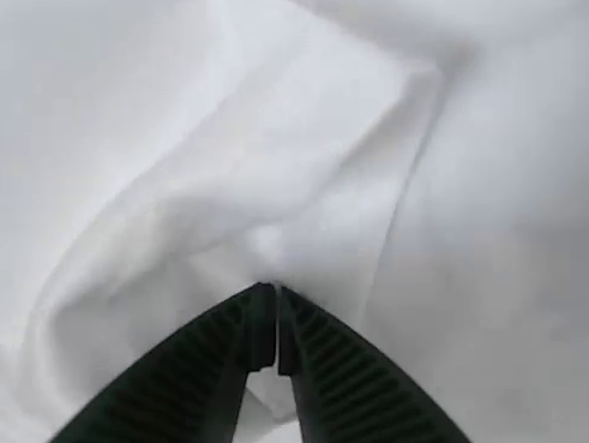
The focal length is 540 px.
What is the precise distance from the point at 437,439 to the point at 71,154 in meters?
0.094

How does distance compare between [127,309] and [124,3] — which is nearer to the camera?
[124,3]

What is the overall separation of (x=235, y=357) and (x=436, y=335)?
0.050 m

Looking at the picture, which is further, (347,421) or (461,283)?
(461,283)

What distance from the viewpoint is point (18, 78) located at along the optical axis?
109mm

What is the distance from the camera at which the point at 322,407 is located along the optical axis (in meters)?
0.096

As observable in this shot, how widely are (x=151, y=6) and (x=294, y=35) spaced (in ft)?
0.087

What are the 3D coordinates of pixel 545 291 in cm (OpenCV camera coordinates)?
(5.6, 1.5, 11.9)

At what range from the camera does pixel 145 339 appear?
0.455 feet

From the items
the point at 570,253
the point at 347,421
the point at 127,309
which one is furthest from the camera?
the point at 127,309

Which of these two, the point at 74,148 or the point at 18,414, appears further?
the point at 18,414

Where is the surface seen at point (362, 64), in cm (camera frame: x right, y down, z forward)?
(1.3, -2.9, 10.0)

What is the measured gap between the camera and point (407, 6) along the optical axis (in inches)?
3.68

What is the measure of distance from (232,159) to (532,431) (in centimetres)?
10.4

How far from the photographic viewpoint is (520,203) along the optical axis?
110 mm

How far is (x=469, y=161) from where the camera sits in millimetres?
106

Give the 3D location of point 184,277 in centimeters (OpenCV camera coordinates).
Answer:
(-2.6, 1.4, 13.1)

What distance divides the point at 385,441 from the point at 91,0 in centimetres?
9.2

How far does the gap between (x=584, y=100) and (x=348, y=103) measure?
0.141 feet

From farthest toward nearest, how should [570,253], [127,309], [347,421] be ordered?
1. [127,309]
2. [570,253]
3. [347,421]

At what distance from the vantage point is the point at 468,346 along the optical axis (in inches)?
5.10

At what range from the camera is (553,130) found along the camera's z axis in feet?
0.331

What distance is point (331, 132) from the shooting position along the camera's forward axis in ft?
0.352
